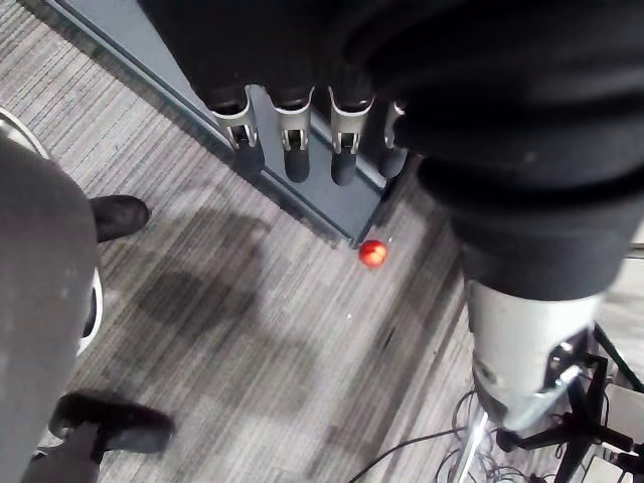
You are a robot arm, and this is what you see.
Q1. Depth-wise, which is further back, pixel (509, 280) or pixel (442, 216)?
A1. Of the pair pixel (509, 280) and pixel (442, 216), the one farther out is pixel (442, 216).

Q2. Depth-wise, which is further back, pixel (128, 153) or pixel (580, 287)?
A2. Of the pair pixel (128, 153) and pixel (580, 287), the one farther out is pixel (128, 153).

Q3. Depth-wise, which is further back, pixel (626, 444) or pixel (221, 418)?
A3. Of the pair pixel (626, 444) and pixel (221, 418), the one farther out is pixel (626, 444).

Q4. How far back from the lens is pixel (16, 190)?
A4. Pixel (16, 190) has a depth from the camera of 4.4 in.

